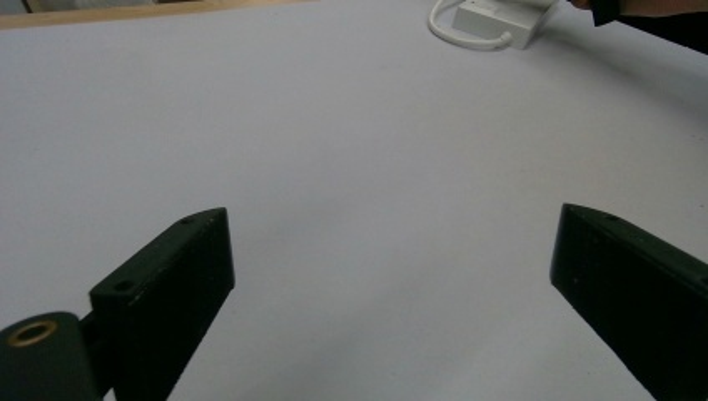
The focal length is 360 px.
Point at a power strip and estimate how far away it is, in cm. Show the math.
Location: (488, 19)
Edge pixels: (453, 25), (540, 25)
Apparent size = 540 - 453 = 87 px
True size ~ 9.5 cm
Depth = focal length * true size / apparent size = 360 * 9.5 / 87 = 39.3 cm
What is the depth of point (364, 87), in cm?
30.8
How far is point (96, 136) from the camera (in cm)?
22.9
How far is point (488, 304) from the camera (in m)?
0.17
